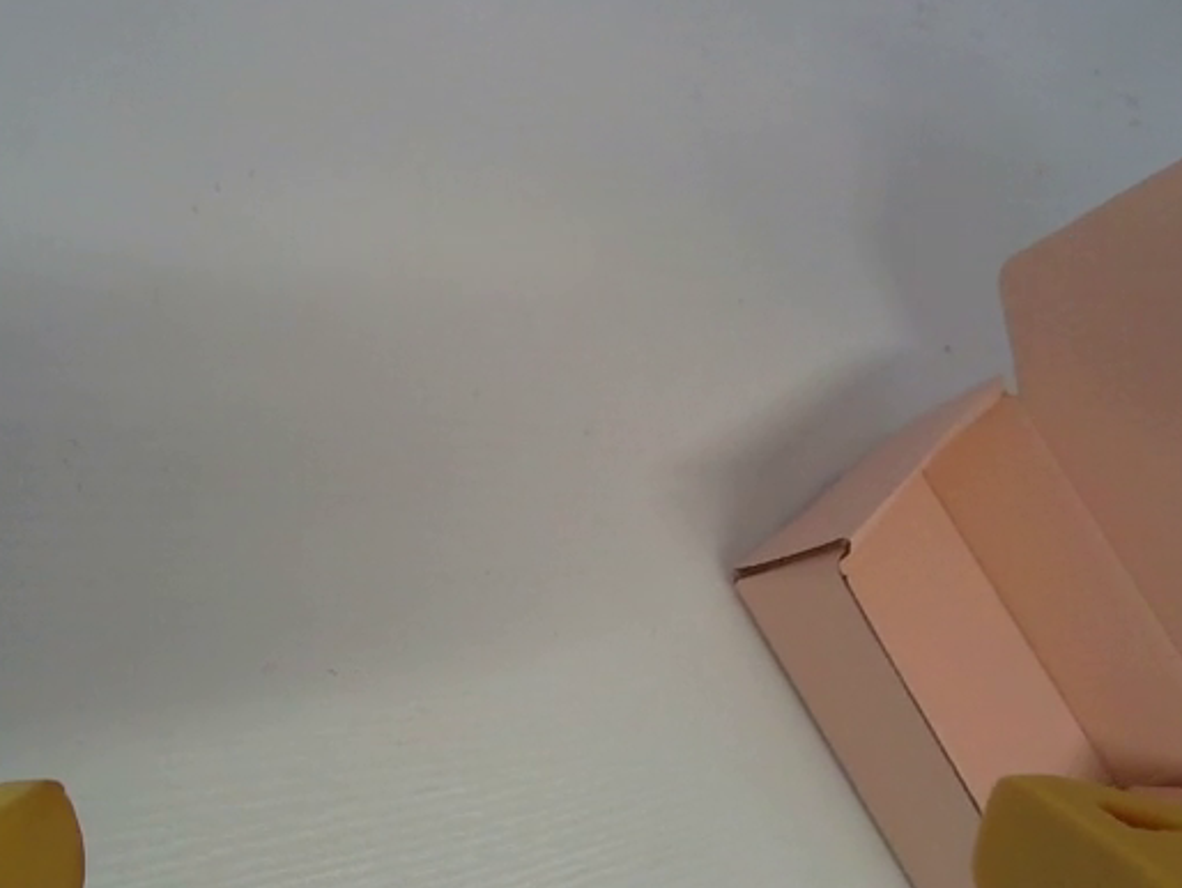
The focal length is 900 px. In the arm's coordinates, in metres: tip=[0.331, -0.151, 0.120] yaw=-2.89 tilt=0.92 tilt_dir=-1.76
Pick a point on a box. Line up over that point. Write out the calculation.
Box: pixel (1015, 594)
Going straight down, the gripper lands at: (263, 821)
Offset right in the picture ≈ 0.222 m
Offset up in the picture ≈ 0.068 m
Picture right, in the arm's axes = (cos(yaw), sin(yaw)) = (cos(-2.89), sin(-2.89)) = (-0.969, -0.249)
Picture up, in the arm's axes = (-sin(yaw), cos(yaw)) = (0.249, -0.969)
Move = offset right × picture right + offset up × picture up = 0.222 × (-0.969, -0.249) + 0.068 × (0.249, -0.969) = (-0.198, -0.121) m
Goal = tip + move = (0.331, -0.151) + (-0.198, -0.121) = (0.133, -0.272) m
Length of the move = √((-0.198)² + (-0.121)²) = 0.232 m
Lined up already (within 0.02 m)? 0.232 ≥ 0.02, so no
